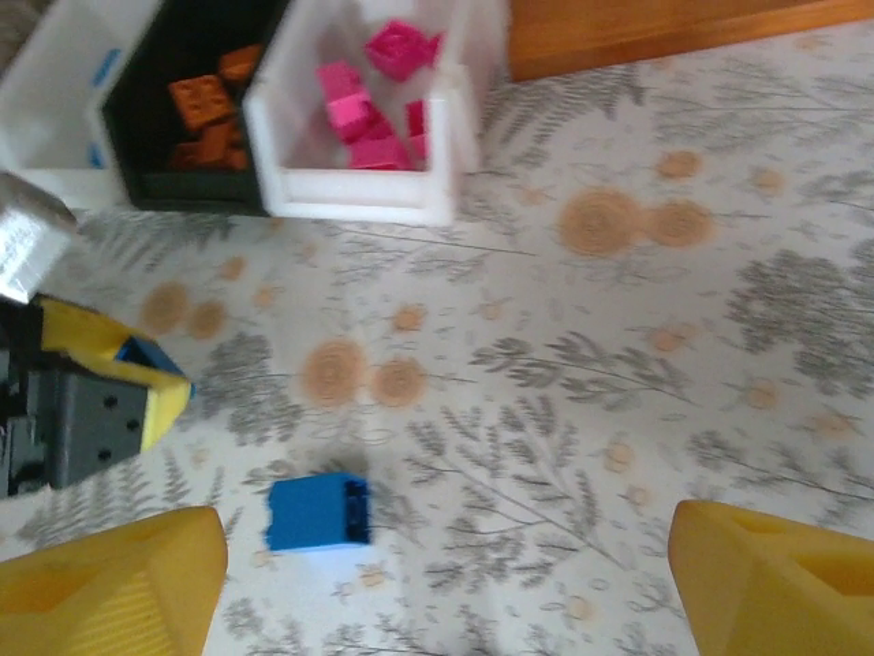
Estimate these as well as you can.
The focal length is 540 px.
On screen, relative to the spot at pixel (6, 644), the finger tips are higher.
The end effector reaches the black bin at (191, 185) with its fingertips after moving 163 millimetres left, 9 millimetres up and 288 millimetres forward.
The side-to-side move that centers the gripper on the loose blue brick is 57 millimetres left.
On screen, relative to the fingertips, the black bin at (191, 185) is higher.
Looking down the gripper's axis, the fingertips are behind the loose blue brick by 116 millimetres.
